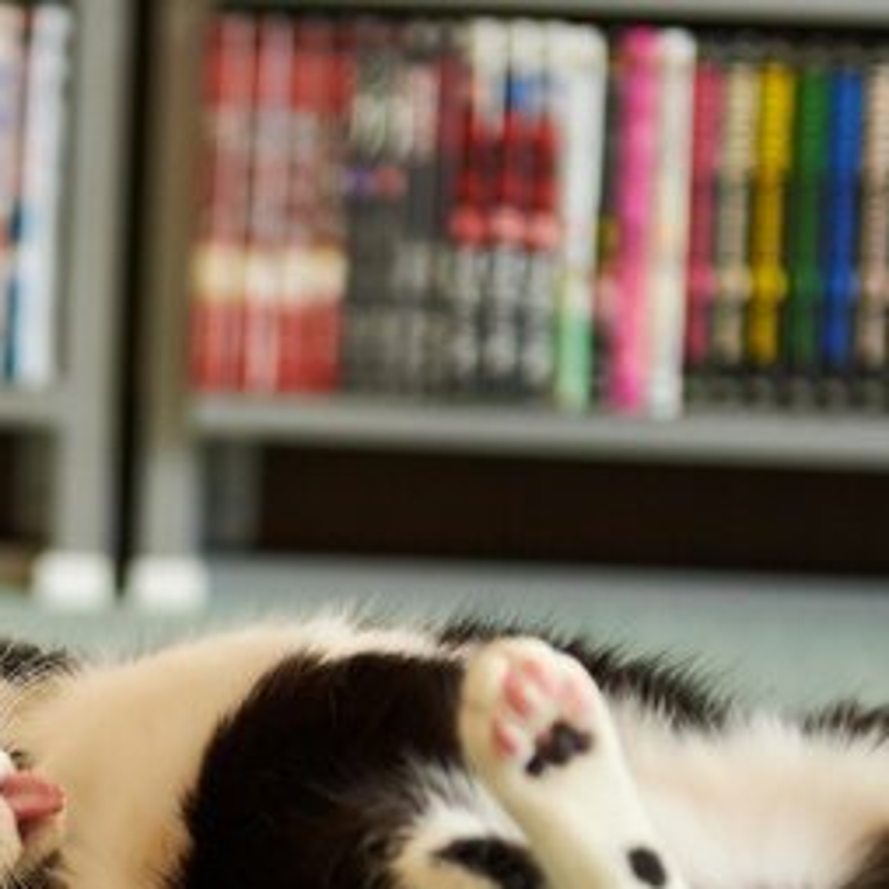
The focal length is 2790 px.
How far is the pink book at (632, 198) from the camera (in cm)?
267.8
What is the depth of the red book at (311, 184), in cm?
268.9
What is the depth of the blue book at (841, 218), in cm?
267.8
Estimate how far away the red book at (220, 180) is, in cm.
269.1
